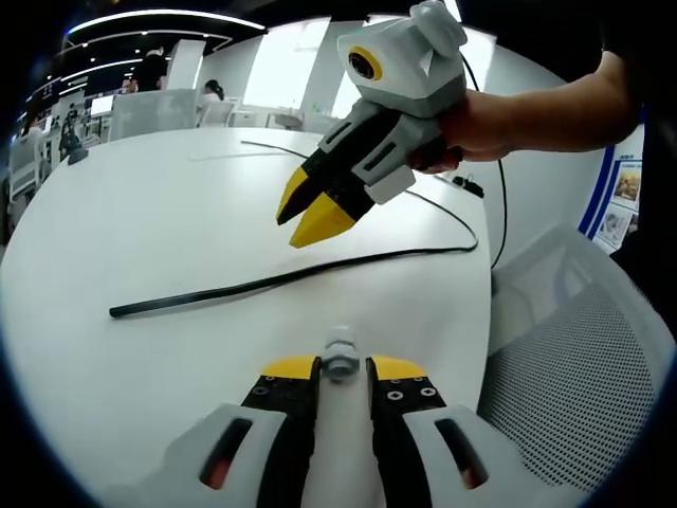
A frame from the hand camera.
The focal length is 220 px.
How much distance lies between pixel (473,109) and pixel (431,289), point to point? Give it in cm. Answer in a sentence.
The straight-line distance between pixel (473,109) and pixel (431,289) is 18.6 cm.
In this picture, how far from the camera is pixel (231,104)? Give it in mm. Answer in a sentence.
Relative to the camera, pixel (231,104) sits at a depth of 2239 mm.
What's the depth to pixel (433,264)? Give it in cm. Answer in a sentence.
From the viewpoint of this photo, pixel (433,264) is 28.3 cm away.
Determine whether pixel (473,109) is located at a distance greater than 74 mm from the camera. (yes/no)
yes
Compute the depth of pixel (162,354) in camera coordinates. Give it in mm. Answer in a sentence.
Measured from the camera, pixel (162,354) is 92 mm away.
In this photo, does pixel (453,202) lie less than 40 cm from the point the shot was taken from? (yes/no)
no
